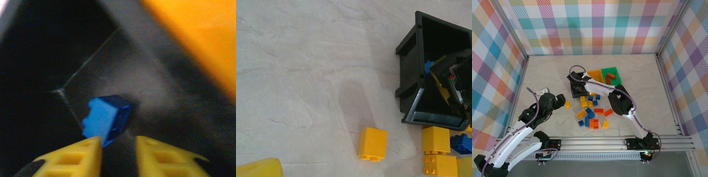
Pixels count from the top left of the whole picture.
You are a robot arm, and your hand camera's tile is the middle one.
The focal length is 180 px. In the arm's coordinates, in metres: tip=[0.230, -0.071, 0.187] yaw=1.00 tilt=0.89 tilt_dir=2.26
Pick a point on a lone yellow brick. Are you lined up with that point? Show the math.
Lone yellow brick: pixel (373, 143)
Going straight down, the gripper lands at: (325, 169)
Offset right in the picture ≈ 0.057 m
Offset up in the picture ≈ 0.033 m
Picture right, in the arm's axes = (cos(yaw), sin(yaw)) = (cos(1.00), sin(1.00)) = (0.540, 0.841)
Picture up, in the arm's axes = (-sin(yaw), cos(yaw)) = (-0.841, 0.540)
Move = offset right × picture right + offset up × picture up = 0.057 × (0.540, 0.841) + 0.033 × (-0.841, 0.540) = (0.003, 0.066) m
Target = tip + move = (0.230, -0.071) + (0.003, 0.066) = (0.233, -0.005) m
Distance to move = √(0.003² + 0.066²) = 0.066 m
Lined up (within 0.02 m)? 0.066 ≥ 0.02, so no
